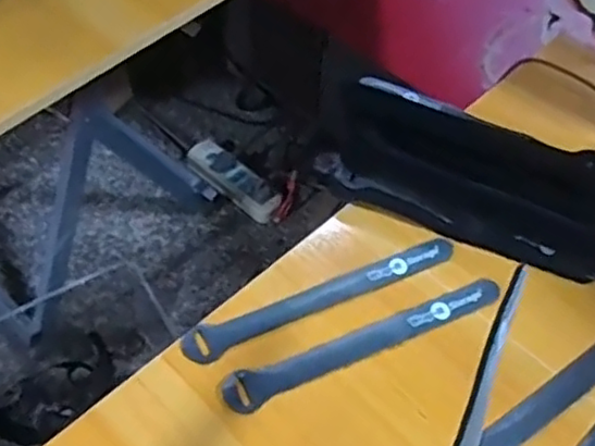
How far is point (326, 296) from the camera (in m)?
0.473
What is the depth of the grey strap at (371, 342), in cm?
45.9
